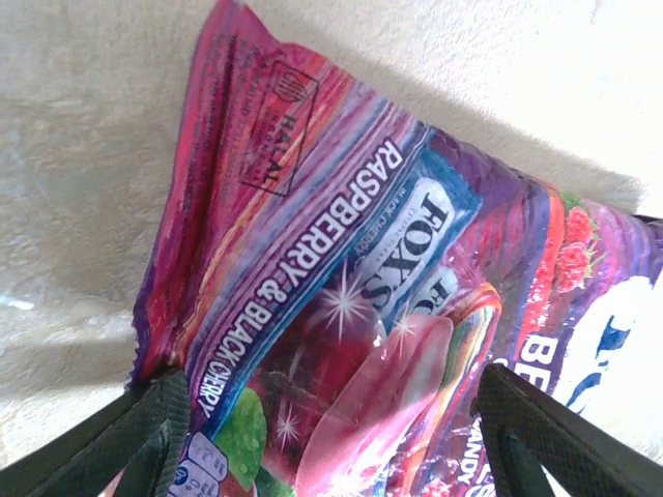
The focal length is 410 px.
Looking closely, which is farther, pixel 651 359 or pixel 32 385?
pixel 651 359

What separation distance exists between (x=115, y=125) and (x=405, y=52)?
0.216ft

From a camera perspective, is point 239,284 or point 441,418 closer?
point 239,284

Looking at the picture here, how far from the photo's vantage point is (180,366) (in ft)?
0.277

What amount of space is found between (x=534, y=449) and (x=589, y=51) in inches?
4.23

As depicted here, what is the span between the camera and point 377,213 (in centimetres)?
7.6

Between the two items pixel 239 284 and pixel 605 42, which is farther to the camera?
pixel 605 42

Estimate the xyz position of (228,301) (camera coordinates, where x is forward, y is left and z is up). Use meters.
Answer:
(0.077, 0.019, -0.011)

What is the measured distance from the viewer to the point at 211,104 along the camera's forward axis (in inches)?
2.78

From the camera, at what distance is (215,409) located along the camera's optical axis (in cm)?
8.5

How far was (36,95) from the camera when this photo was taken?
0.073 meters

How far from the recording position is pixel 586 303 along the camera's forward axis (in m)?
0.107

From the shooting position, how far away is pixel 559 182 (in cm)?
12.8

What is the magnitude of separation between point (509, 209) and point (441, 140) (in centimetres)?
2.2

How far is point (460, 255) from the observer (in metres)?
0.084

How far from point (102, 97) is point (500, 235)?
0.086m

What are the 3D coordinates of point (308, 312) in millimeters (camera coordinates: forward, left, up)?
(78, 4, -13)

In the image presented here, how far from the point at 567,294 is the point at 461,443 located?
47 millimetres

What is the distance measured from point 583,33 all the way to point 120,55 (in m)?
0.117

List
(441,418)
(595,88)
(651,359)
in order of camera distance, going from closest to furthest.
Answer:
(441,418)
(595,88)
(651,359)

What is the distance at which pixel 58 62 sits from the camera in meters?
0.072

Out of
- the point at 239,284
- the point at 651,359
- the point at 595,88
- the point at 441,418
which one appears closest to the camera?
the point at 239,284

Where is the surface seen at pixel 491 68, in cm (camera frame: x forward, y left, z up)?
(10.4, -4.3, 4.6)
